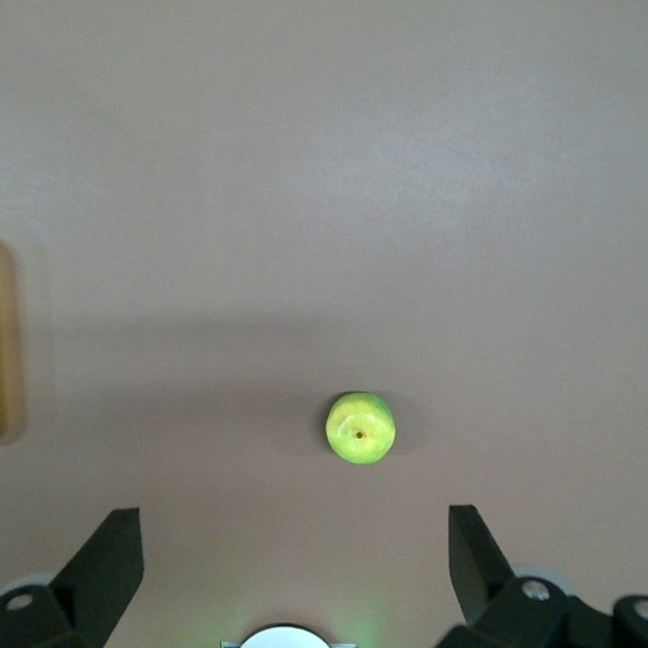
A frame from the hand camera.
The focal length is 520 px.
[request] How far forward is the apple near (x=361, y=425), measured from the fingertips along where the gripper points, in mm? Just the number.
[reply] 415
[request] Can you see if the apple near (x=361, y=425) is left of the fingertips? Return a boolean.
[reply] False
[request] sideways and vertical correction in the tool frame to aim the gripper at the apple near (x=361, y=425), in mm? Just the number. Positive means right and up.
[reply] (50, -101)
